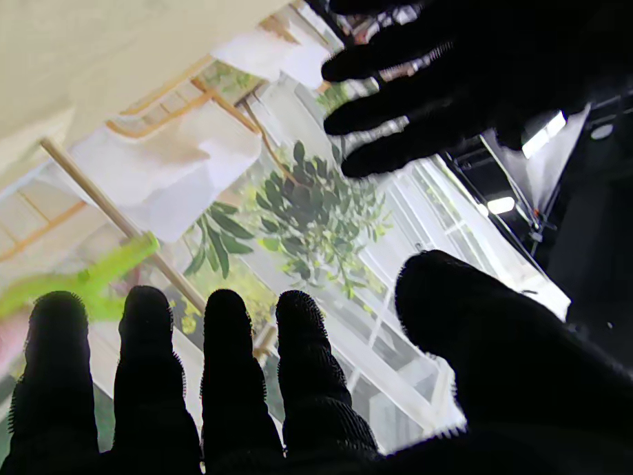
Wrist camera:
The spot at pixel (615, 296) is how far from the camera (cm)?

282.2 cm

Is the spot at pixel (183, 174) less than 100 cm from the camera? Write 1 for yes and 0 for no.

1

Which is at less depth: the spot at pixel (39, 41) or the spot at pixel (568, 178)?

The spot at pixel (39, 41)

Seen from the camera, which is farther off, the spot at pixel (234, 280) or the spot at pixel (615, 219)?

The spot at pixel (615, 219)

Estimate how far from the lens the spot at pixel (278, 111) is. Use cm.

78.1 cm

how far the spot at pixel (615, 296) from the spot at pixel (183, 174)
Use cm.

312.9 cm

